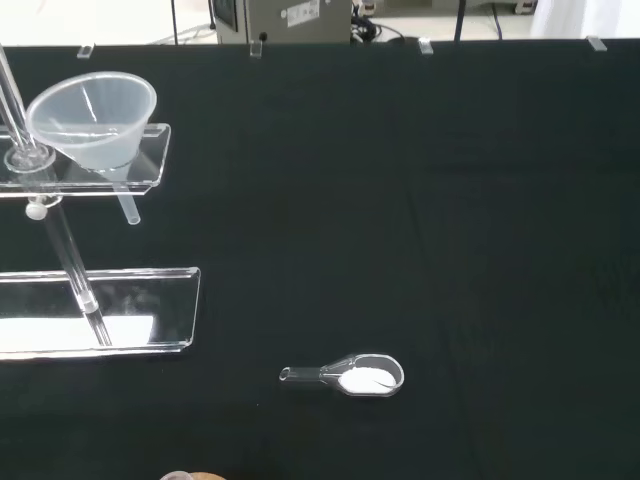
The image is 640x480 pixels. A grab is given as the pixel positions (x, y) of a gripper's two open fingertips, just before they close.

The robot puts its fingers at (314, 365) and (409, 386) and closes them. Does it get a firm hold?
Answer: Yes

